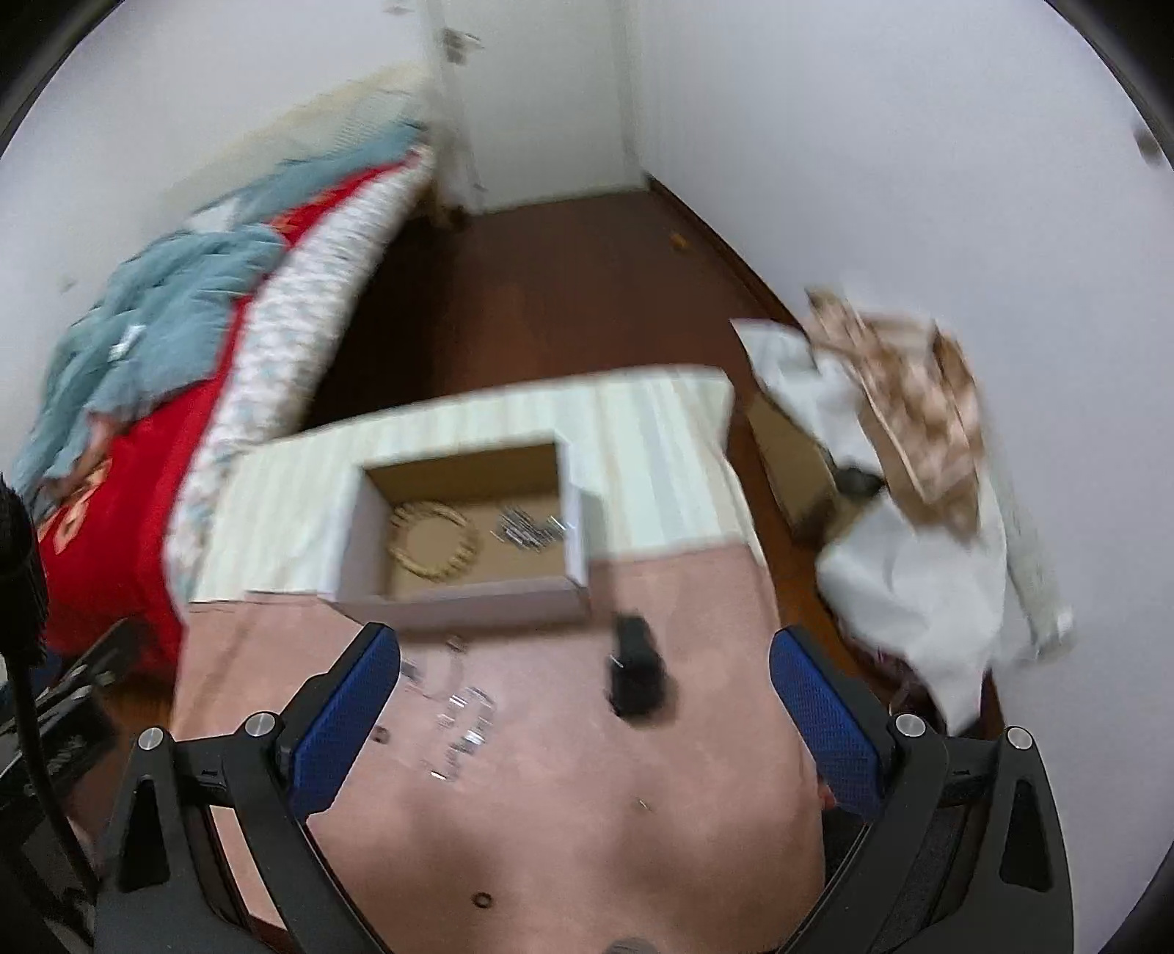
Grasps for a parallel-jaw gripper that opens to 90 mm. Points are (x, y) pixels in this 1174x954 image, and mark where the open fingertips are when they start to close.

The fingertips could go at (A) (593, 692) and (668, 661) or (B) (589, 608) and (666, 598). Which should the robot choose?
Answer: A

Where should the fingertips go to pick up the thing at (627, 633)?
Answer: [[592, 672], [674, 665]]

